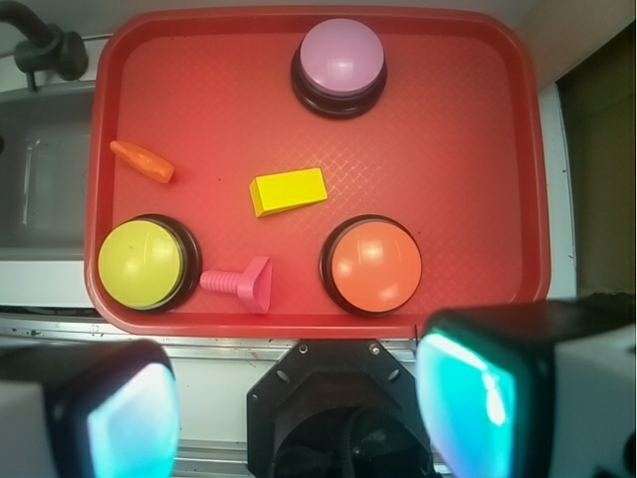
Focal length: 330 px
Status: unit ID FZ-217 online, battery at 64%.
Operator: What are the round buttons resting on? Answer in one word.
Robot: Tray
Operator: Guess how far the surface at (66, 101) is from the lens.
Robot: roughly 31.6 cm
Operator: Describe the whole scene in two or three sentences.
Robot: A red tray holds three round buttons with dark bases, one purple, one yellow and one orange, along with a yellow block, a pink toy screw and a small orange carrot-shaped piece. Part of a grey sink and a dark tap can be seen on the left. Two dark gripper fingers with glowing blue-green faces reach in from the bottom of the photo.
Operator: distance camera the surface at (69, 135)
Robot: roughly 31.7 cm
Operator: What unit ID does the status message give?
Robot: The unit ID is FZ-217.
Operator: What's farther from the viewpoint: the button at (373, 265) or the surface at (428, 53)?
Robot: the surface at (428, 53)
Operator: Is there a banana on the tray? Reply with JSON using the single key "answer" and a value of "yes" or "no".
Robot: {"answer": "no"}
